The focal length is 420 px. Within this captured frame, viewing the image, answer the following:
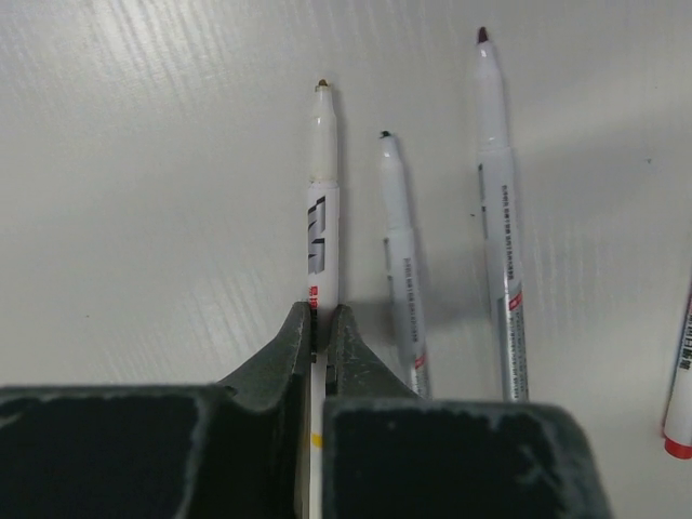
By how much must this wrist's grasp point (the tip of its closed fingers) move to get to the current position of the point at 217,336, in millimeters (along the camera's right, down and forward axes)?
(-48, 9, 8)

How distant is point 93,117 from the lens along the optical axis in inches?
5.18

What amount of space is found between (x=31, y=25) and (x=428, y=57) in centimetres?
11.7

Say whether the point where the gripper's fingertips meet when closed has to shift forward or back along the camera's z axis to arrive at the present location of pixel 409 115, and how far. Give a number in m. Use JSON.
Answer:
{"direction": "back", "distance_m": 0.023}

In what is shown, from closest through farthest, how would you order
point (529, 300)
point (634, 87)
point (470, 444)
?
1. point (470, 444)
2. point (634, 87)
3. point (529, 300)

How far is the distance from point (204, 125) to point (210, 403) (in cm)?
11.3

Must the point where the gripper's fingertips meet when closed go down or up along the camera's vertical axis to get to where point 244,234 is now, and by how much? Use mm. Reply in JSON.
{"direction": "up", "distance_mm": 28}

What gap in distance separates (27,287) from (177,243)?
0.203ft

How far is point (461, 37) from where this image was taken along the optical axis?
0.118m

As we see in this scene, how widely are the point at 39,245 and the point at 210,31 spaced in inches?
3.77

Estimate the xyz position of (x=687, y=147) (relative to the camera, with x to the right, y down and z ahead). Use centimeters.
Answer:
(10.3, -3.4, 12.6)

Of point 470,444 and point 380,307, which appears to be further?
point 380,307

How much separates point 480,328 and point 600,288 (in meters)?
0.042

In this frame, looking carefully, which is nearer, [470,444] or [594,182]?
[470,444]

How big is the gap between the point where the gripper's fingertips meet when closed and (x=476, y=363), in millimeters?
51

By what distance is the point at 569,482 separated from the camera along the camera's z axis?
0.030 meters

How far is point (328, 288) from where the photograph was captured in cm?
13.8

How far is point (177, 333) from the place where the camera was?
0.517 ft

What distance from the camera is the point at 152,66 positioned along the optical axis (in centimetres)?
12.6

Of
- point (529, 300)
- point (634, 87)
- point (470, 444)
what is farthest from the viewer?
point (529, 300)

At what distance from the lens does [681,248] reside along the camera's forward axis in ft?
0.447

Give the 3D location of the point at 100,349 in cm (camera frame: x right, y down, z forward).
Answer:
(-9.4, 3.4, 16.2)

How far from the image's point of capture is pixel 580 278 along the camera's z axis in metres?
0.142

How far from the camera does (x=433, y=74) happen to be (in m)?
0.122

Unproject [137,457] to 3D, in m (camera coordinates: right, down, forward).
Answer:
(-0.015, 0.014, 0.031)
